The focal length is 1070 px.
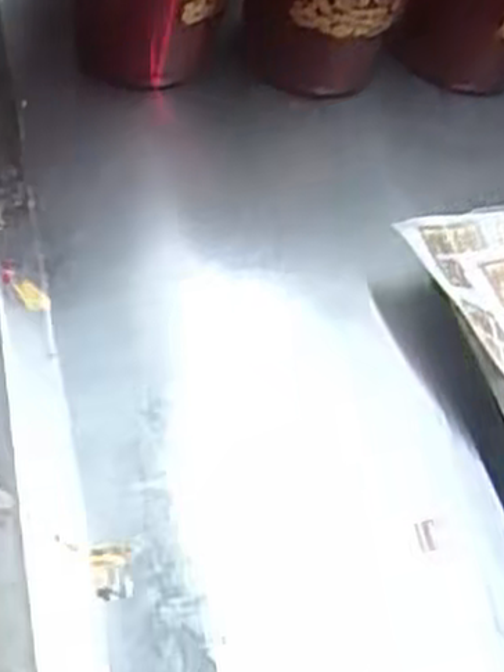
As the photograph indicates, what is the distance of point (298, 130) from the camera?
525mm

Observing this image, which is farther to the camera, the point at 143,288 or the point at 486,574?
the point at 143,288

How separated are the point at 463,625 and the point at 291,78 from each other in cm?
28.1

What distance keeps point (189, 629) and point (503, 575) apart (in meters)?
0.119

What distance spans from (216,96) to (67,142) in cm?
8.5

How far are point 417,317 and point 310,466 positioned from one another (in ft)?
0.308

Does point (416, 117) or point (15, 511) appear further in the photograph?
point (416, 117)

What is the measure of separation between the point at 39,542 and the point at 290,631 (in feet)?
0.289

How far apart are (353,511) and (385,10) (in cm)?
24.8

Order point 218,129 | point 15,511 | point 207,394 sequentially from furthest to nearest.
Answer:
point 218,129 → point 207,394 → point 15,511

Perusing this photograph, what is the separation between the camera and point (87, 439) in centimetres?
39.9

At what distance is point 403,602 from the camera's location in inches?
15.15

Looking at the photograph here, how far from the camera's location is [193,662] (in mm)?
357

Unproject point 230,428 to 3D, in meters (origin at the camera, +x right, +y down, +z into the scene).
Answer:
(-0.009, 0.035, 0.413)

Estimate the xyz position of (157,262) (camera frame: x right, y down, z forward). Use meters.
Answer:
(-0.041, -0.032, 0.460)

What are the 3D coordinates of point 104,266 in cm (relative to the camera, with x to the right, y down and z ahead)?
(-6.3, -3.0, 45.3)

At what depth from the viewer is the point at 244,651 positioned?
36.1 cm

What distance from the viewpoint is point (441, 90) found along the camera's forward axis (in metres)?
0.569

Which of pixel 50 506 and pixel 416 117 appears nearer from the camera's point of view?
pixel 50 506

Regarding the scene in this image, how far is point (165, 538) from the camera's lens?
0.381 m

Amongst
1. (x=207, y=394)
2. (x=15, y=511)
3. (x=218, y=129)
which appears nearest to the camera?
(x=15, y=511)

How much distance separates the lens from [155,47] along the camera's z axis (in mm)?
518

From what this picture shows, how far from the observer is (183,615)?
0.366m
